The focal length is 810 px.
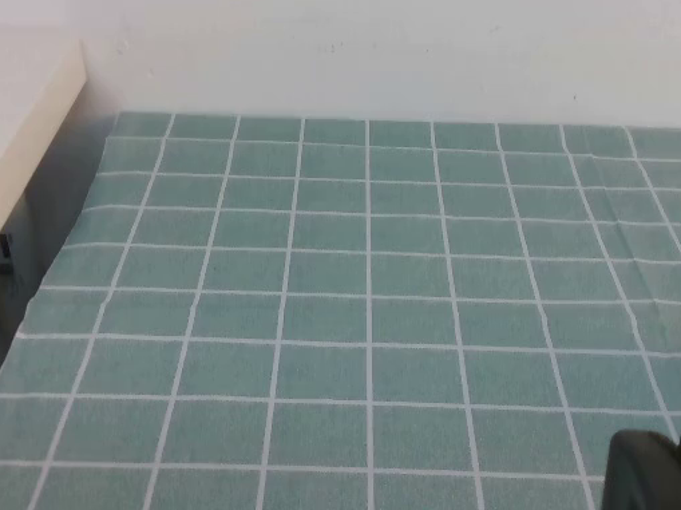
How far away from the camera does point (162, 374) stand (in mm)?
407

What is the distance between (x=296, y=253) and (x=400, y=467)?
0.545ft

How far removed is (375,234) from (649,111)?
0.257 metres

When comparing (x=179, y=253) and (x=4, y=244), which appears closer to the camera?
(x=179, y=253)

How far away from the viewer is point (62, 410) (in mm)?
388

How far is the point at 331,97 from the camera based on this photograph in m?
0.614

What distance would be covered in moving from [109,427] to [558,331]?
236 millimetres

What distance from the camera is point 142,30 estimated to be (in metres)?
0.589

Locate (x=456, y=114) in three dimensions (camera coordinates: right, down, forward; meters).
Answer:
(0.088, -0.107, 0.620)

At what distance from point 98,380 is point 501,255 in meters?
0.241

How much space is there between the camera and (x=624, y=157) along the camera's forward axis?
1.922 ft

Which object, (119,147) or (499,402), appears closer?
(499,402)

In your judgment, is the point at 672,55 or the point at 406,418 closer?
the point at 406,418

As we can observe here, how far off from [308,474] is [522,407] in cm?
11.1

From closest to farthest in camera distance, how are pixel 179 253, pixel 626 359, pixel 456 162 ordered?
1. pixel 626 359
2. pixel 179 253
3. pixel 456 162

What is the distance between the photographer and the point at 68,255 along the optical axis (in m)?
0.484

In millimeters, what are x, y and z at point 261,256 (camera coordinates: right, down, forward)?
(-47, 1, 485)

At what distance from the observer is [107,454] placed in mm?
368

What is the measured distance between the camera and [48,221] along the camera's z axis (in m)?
0.672

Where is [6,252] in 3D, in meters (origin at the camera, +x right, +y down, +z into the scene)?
(-0.246, -0.002, 0.612)

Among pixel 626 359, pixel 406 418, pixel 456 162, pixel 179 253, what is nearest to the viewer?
pixel 406 418

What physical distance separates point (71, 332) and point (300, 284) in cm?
12.5

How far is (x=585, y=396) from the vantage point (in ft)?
1.312
